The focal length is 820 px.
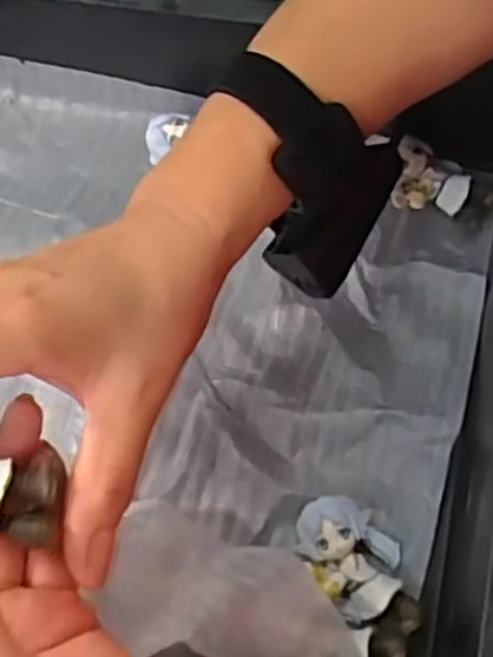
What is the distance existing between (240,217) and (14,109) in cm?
24.4

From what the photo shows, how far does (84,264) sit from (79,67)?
222 millimetres

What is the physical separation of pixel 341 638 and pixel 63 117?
31.2cm

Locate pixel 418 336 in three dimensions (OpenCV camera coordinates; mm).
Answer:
(84, 3, 404)

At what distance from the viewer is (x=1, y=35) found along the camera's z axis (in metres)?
0.432

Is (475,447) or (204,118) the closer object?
(204,118)

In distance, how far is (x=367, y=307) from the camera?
0.417 metres

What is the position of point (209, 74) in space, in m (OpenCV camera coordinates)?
(-0.020, -0.135, 0.425)

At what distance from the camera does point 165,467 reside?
393 millimetres

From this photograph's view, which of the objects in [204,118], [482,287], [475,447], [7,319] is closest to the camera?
[7,319]

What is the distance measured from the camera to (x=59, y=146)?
1.528 feet

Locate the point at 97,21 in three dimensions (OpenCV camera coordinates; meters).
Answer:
(-0.076, -0.156, 0.403)

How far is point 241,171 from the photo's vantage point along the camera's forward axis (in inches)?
11.55

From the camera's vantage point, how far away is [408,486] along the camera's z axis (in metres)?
0.377

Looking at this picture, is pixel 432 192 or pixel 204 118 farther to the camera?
pixel 432 192

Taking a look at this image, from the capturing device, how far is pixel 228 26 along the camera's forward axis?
15.20 inches

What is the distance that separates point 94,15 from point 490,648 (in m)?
0.326

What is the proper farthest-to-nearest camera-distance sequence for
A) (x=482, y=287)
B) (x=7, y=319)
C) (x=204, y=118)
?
1. (x=482, y=287)
2. (x=204, y=118)
3. (x=7, y=319)

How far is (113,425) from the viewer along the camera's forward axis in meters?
0.253

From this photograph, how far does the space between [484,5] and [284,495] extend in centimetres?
22.6

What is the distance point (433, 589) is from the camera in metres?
0.361

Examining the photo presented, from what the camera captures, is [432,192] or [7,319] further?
[432,192]
